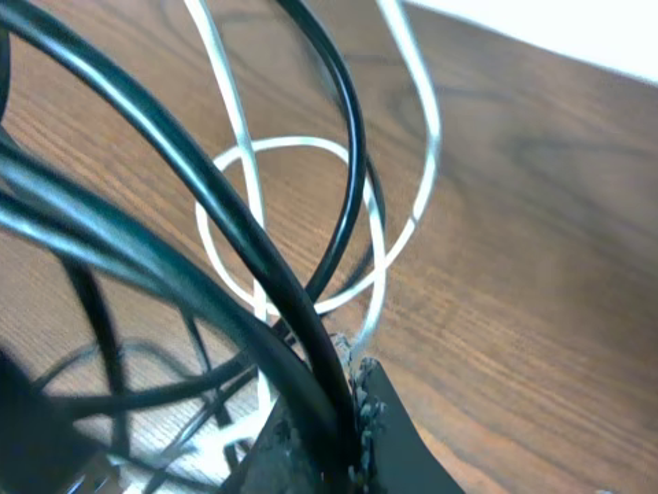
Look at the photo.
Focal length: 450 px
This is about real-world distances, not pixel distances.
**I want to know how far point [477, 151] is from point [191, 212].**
24.3 centimeters

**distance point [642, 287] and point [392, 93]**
24.3 centimeters

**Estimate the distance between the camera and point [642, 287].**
30.7 centimeters

